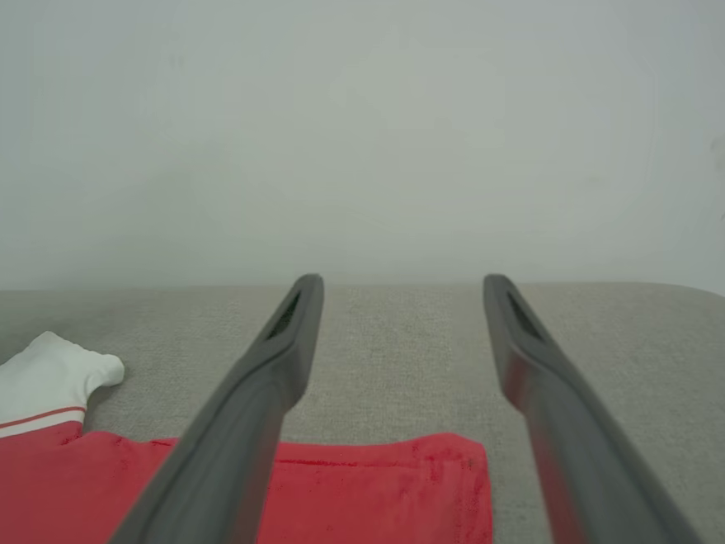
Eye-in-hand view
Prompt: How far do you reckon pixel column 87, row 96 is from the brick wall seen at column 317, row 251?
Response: Not visible

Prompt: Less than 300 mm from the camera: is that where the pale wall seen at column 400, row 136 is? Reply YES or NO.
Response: NO

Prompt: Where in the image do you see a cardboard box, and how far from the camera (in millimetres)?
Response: No cardboard box in view

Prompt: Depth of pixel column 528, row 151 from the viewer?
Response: About 512 mm

